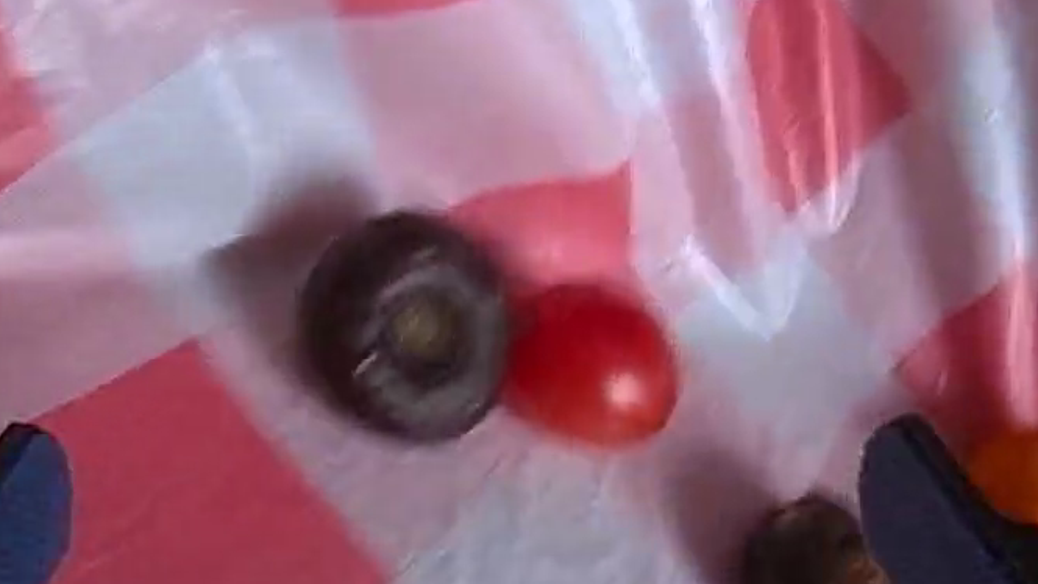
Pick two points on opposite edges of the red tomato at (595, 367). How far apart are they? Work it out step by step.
Actual size ≈ 3.3 cm
Endpoints: (586, 445), (605, 285)
Size in pixels = √((605 - 586)² + (445 - 285)²) = 161 px
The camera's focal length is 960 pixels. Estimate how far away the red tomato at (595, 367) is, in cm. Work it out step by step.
Depth = focal length × actual size / size in pixels = 960 × 3.3 / 161 = 19.7 cm
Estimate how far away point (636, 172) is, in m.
0.23
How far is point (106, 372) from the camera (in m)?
0.16
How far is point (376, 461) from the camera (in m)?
0.17
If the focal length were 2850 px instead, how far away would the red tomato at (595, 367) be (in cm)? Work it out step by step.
Depth = focal length × actual size / size in pixels = 2850 × 3.3 / 161 = 58.4 cm
